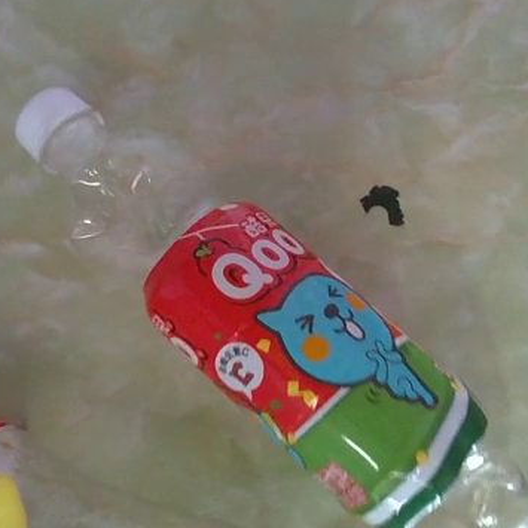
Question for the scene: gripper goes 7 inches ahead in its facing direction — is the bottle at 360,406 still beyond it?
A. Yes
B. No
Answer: B
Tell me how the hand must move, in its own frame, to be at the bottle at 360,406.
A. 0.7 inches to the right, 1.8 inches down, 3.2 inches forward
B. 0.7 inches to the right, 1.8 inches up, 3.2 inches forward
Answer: A
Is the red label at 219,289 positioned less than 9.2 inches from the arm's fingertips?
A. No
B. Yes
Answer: B
